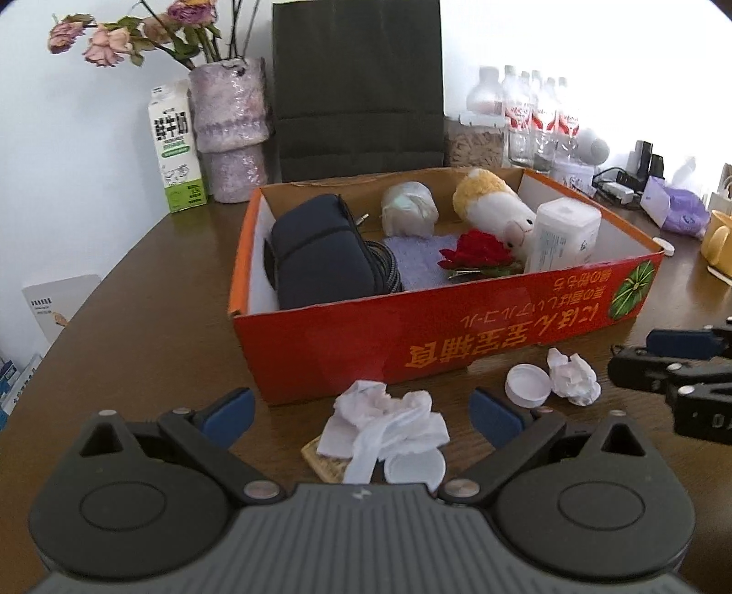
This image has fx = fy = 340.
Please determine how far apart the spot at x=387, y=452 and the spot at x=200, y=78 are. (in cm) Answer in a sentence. The vector from the spot at x=387, y=452 to the spot at x=200, y=78 has a length of 54.0 centimeters.
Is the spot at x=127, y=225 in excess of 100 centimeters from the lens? No
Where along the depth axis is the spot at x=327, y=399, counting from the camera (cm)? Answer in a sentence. The image puts the spot at x=327, y=399 at a depth of 20.1 centimeters.
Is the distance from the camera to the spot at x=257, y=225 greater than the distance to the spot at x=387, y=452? Yes
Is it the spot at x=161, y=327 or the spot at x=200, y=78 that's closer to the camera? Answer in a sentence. Between the spot at x=161, y=327 and the spot at x=200, y=78, the lens is nearest to the spot at x=161, y=327.
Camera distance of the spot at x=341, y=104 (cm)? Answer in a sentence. From the lens, the spot at x=341, y=104 is about 44.6 centimeters away.
